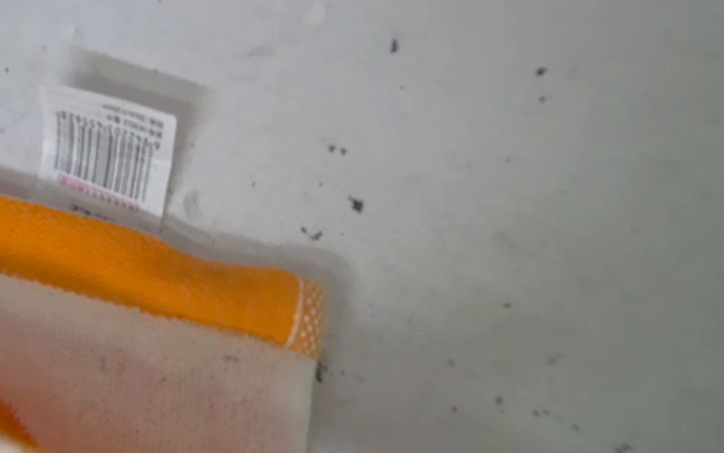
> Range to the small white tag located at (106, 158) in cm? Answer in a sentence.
The small white tag located at (106, 158) has a depth from the camera of 12.6 cm.
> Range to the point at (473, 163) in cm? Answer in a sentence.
The point at (473, 163) has a depth from the camera of 12.7 cm.
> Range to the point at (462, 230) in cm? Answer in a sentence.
The point at (462, 230) has a depth from the camera of 12.7 cm.
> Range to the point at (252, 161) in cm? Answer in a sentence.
The point at (252, 161) has a depth from the camera of 12.7 cm.
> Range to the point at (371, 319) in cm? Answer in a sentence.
The point at (371, 319) has a depth from the camera of 12.8 cm.
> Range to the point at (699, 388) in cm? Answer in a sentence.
The point at (699, 388) has a depth from the camera of 12.8 cm.
